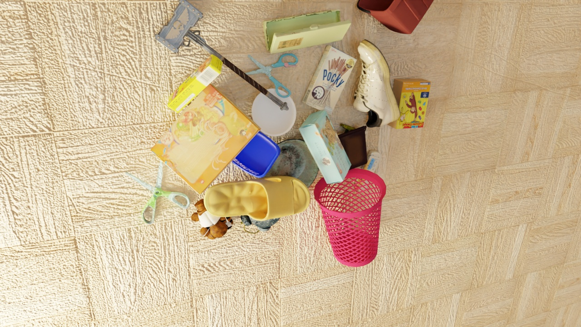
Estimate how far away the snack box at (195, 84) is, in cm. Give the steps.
Edge pixels: (170, 108), (220, 59)
Real size across the line of sight ≈ 14.6 cm
Apparent size = sqrt((220 - 170)^2 + (108 - 59)^2) = 70 px
Focal length ≈ 420 px
Depth = focal length * real size / apparent size = 420 * 14.6 / 70 = 87.6 cm
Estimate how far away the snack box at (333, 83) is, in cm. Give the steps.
Edge pixels: (342, 51), (315, 108)
Real size across the line of sight ≈ 15.4 cm
Apparent size = sqrt((342 - 315)^2 + (108 - 51)^2) = 63 px
Depth = focal length * real size / apparent size = 420 * 15.4 / 63 = 102.7 cm
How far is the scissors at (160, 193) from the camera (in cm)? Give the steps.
Edge pixels: (128, 172), (147, 223)
Real size across the line of sight ≈ 12.7 cm
Apparent size = sqrt((147 - 128)^2 + (223 - 172)^2) = 54 px
Depth = focal length * real size / apparent size = 420 * 12.7 / 54 = 98.8 cm
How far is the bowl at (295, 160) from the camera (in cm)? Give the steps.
Edge pixels: (274, 162), (318, 172)
Real size across the line of sight ≈ 11.5 cm
Apparent size = sqrt((318 - 274)^2 + (172 - 162)^2) = 45 px
Depth = focal length * real size / apparent size = 420 * 11.5 / 45 = 107.3 cm
